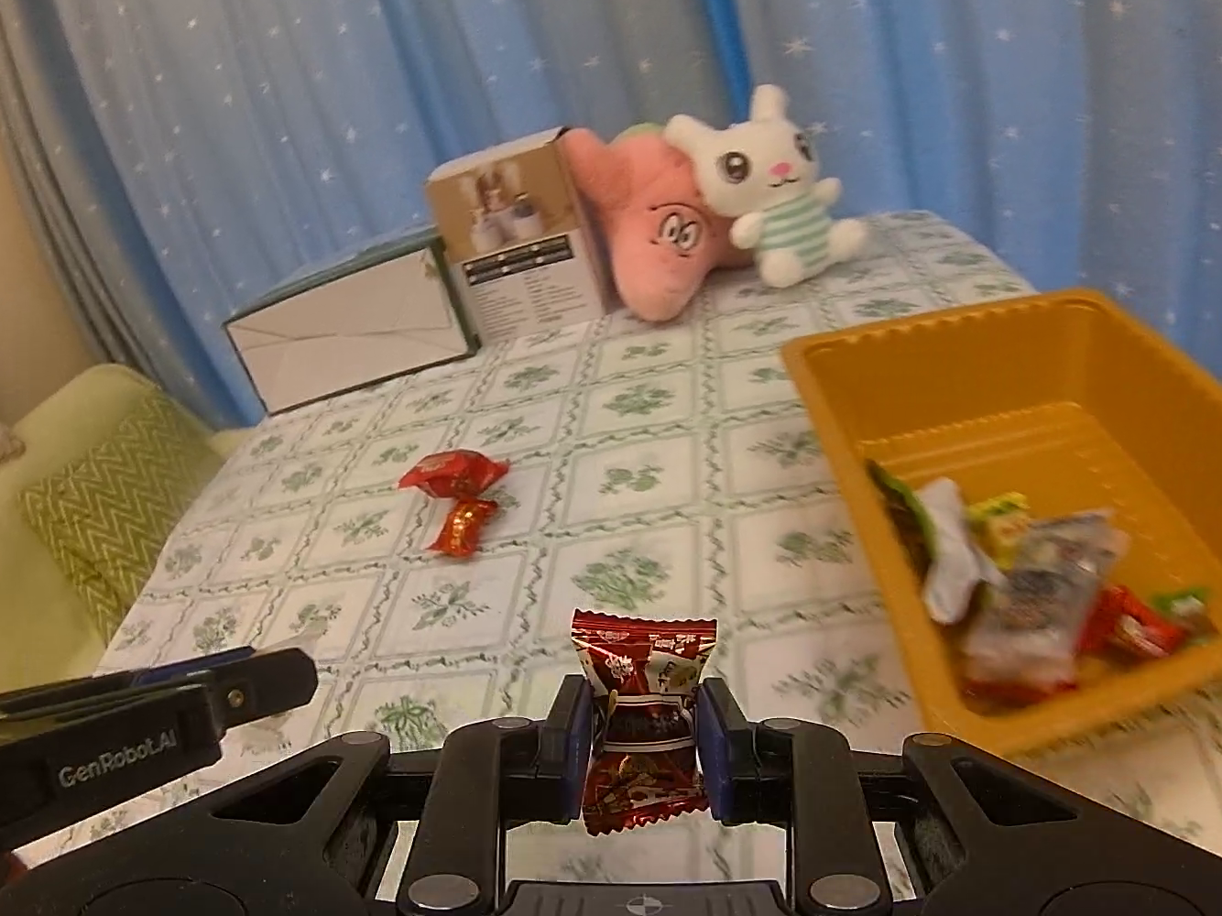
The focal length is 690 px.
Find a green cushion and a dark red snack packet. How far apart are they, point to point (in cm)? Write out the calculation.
Green cushion: pixel (103, 514), depth ≈ 100.4 cm
Dark red snack packet: pixel (642, 667), depth ≈ 13.9 cm
Offset across the image ≈ 102.0 cm
Depth offset = 100.4 − 13.9 = 86.5 cm
Distance = √(offset across the image² + depth offset²) = √(102.0² + 86.5²) = 133.7 cm
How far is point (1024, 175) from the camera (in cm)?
68.3
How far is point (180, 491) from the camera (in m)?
1.135
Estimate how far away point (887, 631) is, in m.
0.287
